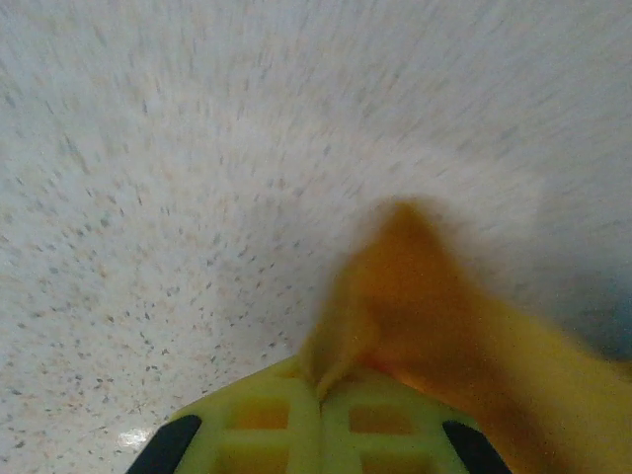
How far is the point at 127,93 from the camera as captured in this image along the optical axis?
18.1 cm

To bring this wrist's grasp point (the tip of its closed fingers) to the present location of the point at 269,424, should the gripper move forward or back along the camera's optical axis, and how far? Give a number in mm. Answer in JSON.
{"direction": "back", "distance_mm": 20}

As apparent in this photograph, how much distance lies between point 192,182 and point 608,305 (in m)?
0.238

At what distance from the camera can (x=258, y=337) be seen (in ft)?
0.637

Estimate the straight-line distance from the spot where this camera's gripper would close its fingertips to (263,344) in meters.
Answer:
0.107

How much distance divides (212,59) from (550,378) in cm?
22.3

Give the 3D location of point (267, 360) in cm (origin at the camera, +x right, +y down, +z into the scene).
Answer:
(-2.5, 6.3, 19.5)

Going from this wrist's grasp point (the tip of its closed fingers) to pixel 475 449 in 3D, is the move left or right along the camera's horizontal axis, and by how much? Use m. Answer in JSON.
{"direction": "right", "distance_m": 0.022}

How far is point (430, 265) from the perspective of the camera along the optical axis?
0.658 ft

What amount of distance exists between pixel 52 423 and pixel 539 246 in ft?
0.872

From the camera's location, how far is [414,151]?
0.199m

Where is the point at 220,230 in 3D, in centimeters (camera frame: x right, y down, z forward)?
(-4.7, -0.3, 18.9)

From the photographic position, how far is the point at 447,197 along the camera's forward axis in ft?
0.663

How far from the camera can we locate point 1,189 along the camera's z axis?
0.580 ft

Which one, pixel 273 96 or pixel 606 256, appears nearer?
pixel 273 96

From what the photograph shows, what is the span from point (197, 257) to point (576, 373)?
18.9cm

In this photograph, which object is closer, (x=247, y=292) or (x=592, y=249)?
(x=247, y=292)

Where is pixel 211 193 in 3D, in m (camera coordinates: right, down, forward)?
(-0.051, -0.021, 0.188)

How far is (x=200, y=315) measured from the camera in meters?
0.190

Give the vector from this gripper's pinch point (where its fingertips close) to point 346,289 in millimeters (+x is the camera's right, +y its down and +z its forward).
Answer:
(14, -7, 105)

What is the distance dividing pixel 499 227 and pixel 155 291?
181 millimetres

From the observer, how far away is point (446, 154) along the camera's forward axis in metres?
0.201

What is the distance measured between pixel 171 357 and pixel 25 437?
78 millimetres

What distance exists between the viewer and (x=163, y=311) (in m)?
0.188

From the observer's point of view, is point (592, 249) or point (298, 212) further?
point (592, 249)
